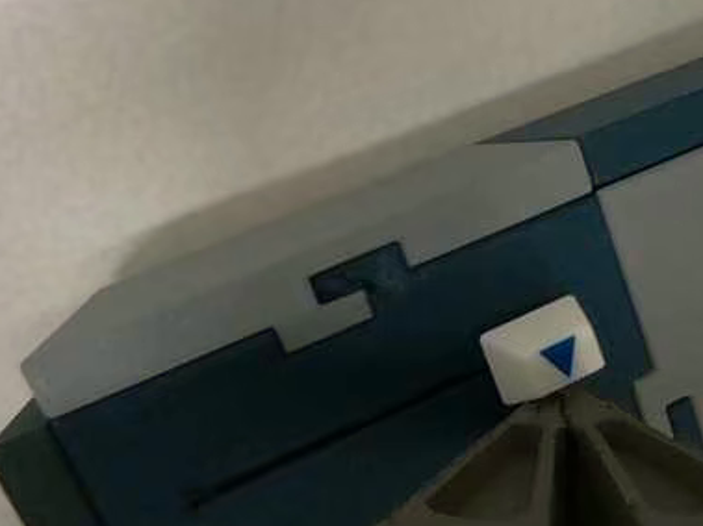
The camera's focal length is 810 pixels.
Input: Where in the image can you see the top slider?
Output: (542,360)
